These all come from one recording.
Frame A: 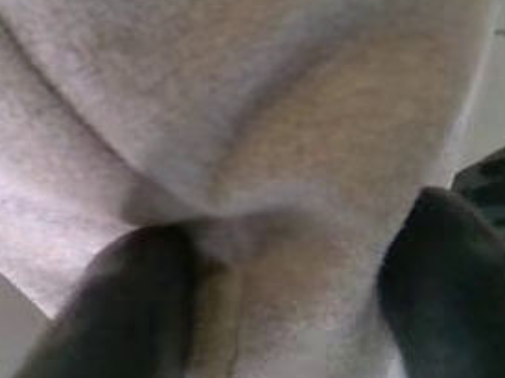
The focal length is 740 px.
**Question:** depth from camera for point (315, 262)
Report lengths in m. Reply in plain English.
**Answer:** 0.080 m.

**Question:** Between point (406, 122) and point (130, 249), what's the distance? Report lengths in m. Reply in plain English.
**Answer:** About 0.031 m, straight-line.

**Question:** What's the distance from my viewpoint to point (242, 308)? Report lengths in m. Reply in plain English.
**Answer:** 0.085 m, roughly.

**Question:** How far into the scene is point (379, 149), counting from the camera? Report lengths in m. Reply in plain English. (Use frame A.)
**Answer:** That's 0.076 m.

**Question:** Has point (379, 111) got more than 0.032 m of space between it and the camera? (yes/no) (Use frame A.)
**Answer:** yes

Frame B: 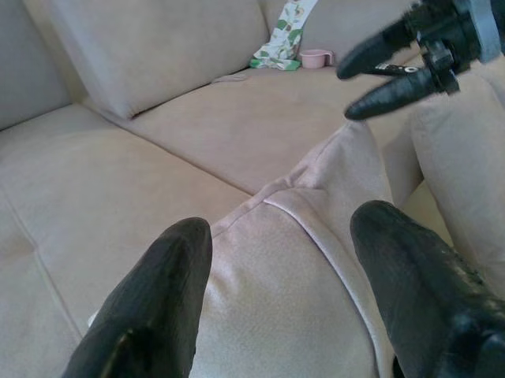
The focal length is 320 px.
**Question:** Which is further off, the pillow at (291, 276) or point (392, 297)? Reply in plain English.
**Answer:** Probably the pillow at (291, 276).

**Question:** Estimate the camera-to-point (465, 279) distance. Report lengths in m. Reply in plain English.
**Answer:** Approximately 0.061 m.

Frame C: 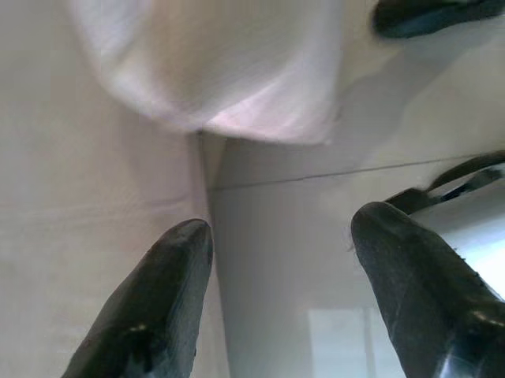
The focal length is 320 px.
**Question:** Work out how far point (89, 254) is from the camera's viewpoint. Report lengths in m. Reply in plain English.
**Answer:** That's 0.260 m.

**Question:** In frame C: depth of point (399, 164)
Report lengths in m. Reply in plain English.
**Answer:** 0.573 m from the camera.

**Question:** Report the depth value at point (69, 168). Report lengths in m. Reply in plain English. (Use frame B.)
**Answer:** 0.642 m, roughly.

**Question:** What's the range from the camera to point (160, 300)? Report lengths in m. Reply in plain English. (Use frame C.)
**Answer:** Its depth is about 0.062 m.

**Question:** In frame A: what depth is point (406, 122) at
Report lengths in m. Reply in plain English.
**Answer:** 0.076 m, roughly.

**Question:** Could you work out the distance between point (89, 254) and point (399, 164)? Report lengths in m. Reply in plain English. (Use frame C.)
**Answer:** About 0.520 m apart.

